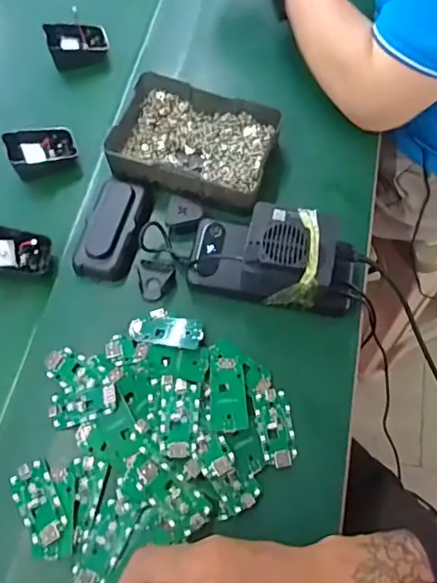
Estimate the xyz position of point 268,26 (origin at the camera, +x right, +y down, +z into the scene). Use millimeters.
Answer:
(64, -335, 634)

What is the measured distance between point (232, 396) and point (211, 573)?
0.157 m

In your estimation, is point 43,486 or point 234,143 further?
point 234,143

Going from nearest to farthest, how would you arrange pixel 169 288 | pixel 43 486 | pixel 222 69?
pixel 43 486 < pixel 169 288 < pixel 222 69

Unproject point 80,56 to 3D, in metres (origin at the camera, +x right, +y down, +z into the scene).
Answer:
(-0.165, -0.282, 0.620)

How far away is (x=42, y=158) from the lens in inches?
21.93

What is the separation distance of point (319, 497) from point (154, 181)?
34.0cm

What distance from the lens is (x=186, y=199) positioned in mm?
520

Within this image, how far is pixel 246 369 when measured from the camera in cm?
46.3

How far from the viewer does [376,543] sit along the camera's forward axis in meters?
0.355

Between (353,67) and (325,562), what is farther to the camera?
(353,67)

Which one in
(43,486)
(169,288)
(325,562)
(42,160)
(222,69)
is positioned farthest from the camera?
(222,69)

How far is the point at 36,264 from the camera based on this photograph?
1.673ft

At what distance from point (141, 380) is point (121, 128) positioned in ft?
0.864

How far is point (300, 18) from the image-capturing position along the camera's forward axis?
54.5 centimetres

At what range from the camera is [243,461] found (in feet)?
1.410

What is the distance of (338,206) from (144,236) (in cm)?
20.6

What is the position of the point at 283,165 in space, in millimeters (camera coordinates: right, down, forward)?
(72, -141, 563)

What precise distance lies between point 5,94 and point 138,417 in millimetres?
748

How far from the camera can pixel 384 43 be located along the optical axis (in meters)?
0.488

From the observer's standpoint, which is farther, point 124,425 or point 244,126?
point 244,126

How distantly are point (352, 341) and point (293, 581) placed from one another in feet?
0.707

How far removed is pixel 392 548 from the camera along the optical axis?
0.347 meters
